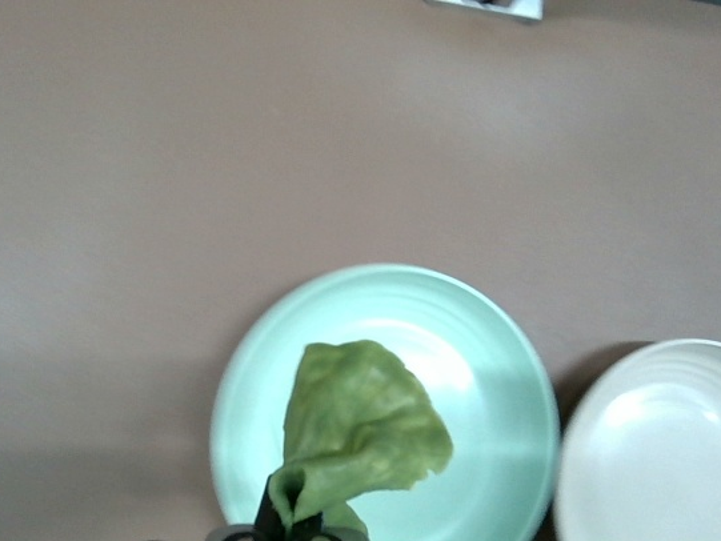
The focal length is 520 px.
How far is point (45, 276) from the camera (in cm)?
29.1
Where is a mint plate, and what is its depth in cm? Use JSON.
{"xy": [497, 401], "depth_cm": 32.0}
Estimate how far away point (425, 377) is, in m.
0.314
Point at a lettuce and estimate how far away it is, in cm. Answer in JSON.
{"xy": [364, 432], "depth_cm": 14.3}
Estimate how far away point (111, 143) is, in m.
0.302
